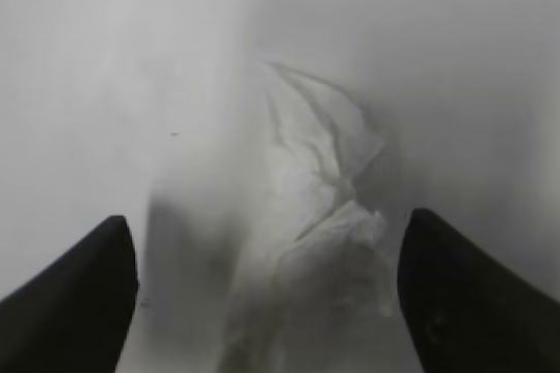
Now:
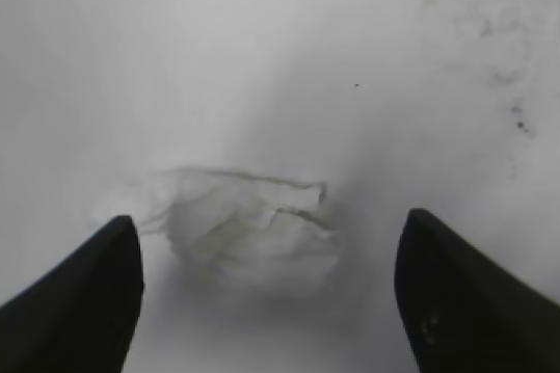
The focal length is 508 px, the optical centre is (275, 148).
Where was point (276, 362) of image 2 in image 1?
out of view
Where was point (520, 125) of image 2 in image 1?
out of view
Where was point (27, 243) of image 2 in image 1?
out of view
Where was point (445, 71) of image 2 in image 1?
out of view
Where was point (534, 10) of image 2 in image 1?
out of view
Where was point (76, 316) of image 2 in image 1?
on the gripper
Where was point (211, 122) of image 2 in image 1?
out of view
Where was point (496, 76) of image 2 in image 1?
out of view
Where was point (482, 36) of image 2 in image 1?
out of view
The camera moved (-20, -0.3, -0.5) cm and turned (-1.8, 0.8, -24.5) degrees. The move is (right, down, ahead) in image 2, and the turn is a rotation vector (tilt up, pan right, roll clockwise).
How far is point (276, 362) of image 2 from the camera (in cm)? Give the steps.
Same point in image 1: out of view, so can't triangulate
Depth ≈ 16.3 cm
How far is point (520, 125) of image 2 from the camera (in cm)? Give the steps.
Same point in image 1: out of view, so can't triangulate
Depth ≈ 14.8 cm
